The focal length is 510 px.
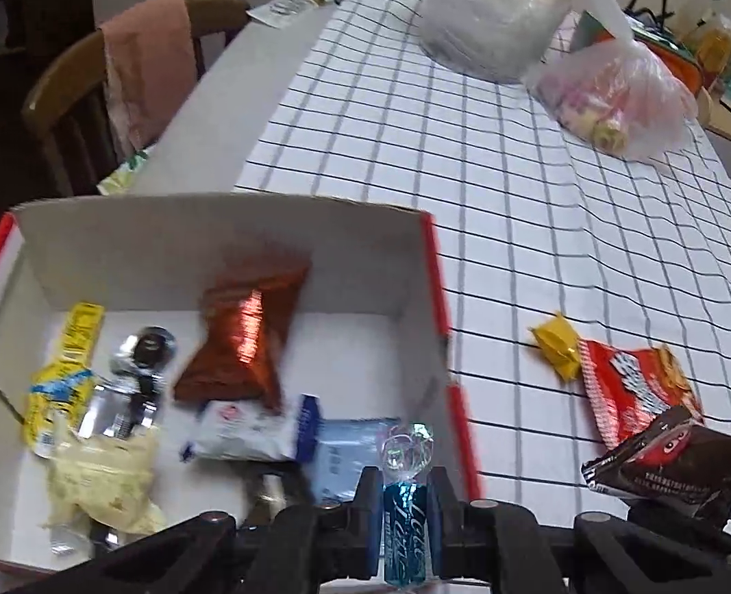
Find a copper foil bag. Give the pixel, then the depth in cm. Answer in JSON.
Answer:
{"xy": [245, 333], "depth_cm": 30.0}

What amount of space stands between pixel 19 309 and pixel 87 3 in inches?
112.37

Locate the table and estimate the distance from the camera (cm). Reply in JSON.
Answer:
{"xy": [547, 209], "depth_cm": 51.3}

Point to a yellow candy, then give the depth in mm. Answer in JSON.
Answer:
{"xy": [557, 343], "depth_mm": 378}

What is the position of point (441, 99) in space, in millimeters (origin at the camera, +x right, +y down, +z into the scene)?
(94, -259, 626)

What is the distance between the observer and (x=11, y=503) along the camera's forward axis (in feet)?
0.836

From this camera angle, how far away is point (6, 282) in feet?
0.878

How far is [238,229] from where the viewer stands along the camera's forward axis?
12.53 inches

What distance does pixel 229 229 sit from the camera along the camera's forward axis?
1.039ft

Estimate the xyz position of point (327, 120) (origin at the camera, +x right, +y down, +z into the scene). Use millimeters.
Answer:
(-45, -200, 554)

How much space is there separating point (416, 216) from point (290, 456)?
0.527 ft

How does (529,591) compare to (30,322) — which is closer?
(529,591)

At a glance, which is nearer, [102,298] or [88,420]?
[88,420]

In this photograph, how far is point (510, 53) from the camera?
653mm

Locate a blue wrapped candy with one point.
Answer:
(404, 531)

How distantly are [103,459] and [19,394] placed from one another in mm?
112

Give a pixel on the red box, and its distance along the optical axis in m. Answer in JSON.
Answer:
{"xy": [440, 305], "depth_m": 0.271}

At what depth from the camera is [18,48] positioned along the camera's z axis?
2122 mm

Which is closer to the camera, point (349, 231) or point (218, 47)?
point (349, 231)

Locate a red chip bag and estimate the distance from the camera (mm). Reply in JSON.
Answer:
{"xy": [639, 388], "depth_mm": 346}

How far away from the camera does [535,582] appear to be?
65 mm

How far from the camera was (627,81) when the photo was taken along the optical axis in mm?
553

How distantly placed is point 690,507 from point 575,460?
0.217m
